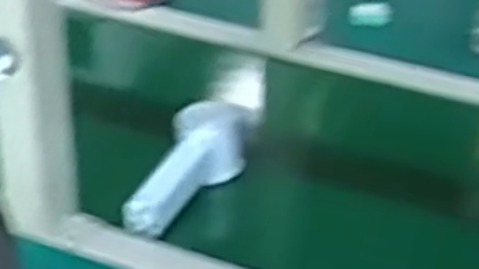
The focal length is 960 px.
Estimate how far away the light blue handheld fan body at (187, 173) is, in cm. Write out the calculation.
Endpoints: (231, 103), (152, 238)
Physical span: about 13.7 cm
Span in the image = sqrt((231 - 152)^2 + (238 - 103)^2) = 156 px
Depth = focal length * physical span / span in the image = 960 * 13.7 / 156 = 84.3 cm
